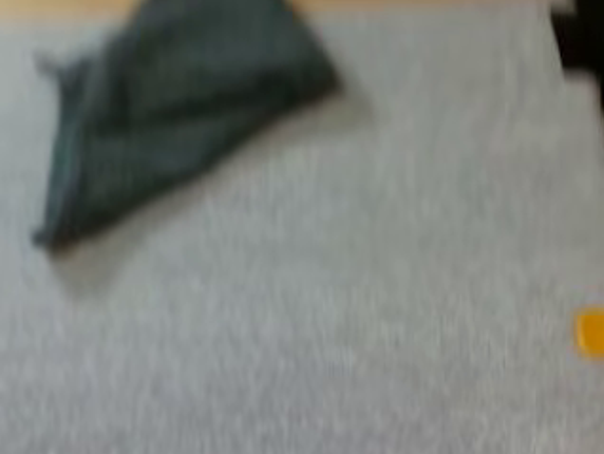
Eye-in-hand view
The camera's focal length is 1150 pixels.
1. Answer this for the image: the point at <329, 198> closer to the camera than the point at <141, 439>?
no
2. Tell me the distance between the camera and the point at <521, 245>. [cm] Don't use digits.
forty-five centimetres
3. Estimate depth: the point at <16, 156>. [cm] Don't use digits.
fifty centimetres
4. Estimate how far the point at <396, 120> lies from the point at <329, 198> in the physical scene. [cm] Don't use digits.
five centimetres
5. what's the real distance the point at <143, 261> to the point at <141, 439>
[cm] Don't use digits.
eight centimetres
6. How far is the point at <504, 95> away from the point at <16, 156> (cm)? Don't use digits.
twenty-one centimetres
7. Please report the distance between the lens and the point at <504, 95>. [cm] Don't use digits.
fifty centimetres
